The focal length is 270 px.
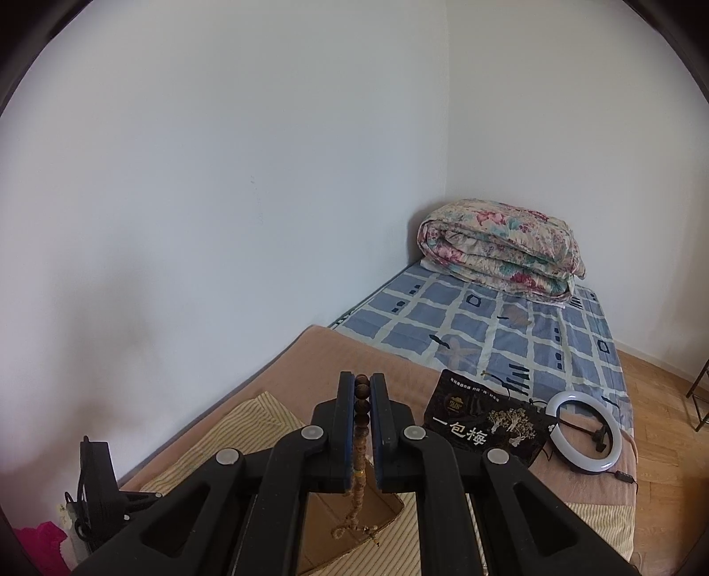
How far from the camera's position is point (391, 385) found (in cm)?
60.1

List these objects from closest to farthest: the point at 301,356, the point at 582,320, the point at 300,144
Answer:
the point at 300,144, the point at 301,356, the point at 582,320

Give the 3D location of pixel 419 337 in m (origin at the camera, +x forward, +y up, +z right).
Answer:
(0.771, -0.085, 0.183)

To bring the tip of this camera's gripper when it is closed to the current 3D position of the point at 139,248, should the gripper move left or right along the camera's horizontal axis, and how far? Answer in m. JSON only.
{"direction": "left", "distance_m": 0.332}

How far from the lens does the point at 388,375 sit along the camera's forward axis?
62.8cm

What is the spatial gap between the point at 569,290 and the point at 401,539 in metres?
1.06

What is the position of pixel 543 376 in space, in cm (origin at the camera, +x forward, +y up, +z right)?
(61.7, -19.0, 52.1)

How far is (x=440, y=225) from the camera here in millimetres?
1044

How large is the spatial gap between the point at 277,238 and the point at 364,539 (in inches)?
23.06

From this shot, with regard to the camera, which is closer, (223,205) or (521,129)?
(223,205)

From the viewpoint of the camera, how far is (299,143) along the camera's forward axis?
505mm

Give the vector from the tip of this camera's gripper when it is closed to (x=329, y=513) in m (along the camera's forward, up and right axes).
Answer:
(0.213, -0.287, -0.043)

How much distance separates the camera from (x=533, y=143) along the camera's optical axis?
1.00 metres

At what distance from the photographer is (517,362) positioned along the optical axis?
677 millimetres

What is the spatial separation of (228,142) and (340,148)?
0.33m

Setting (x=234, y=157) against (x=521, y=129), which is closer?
(x=234, y=157)

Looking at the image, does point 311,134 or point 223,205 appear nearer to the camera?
point 223,205

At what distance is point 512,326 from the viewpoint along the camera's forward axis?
828mm

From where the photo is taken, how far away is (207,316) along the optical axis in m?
0.47

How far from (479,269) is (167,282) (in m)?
1.07

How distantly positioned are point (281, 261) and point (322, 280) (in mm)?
171

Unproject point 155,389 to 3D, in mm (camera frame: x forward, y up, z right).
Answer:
(395, -151, -376)

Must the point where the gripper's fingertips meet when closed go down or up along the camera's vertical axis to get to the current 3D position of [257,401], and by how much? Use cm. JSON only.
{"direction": "down", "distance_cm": 16.1}

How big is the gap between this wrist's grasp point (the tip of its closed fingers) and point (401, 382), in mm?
508

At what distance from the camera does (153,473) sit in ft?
1.14

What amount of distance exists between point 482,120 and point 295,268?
1.31 metres

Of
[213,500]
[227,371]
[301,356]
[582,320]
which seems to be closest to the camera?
[213,500]
